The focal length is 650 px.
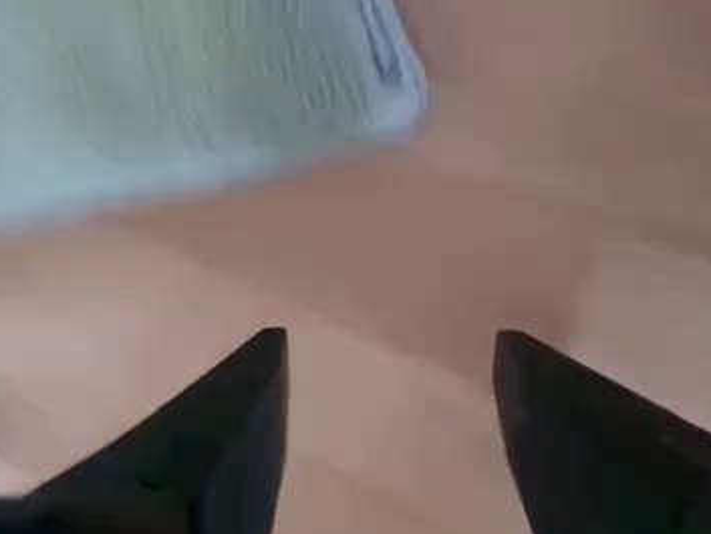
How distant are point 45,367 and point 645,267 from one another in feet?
0.696

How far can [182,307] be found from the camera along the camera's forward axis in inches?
7.56

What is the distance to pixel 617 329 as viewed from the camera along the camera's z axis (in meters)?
0.131

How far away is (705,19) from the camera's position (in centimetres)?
10.3

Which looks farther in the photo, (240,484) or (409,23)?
(409,23)

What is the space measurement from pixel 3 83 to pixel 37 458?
0.535ft

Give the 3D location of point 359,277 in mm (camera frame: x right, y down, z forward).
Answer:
(1, 2, 156)

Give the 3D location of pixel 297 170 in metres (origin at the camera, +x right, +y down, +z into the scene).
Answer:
(-0.014, -0.023, 0.153)

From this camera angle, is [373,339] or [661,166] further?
[373,339]

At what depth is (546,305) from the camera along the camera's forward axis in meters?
0.136

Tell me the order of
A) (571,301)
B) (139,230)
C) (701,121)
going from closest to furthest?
1. (701,121)
2. (571,301)
3. (139,230)

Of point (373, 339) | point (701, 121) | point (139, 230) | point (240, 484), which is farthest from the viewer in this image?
point (139, 230)

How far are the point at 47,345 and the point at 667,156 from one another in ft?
0.699

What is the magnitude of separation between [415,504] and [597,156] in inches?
4.13

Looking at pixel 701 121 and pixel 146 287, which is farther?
pixel 146 287

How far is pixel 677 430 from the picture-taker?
0.234 ft

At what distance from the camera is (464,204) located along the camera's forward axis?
0.448 feet

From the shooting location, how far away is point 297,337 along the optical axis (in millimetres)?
174

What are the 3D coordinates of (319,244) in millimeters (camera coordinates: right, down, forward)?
(-9, -5, 159)

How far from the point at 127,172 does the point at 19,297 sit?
8.8 cm

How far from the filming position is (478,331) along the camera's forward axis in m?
0.146

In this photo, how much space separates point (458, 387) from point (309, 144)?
0.067m

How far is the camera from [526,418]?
92 mm
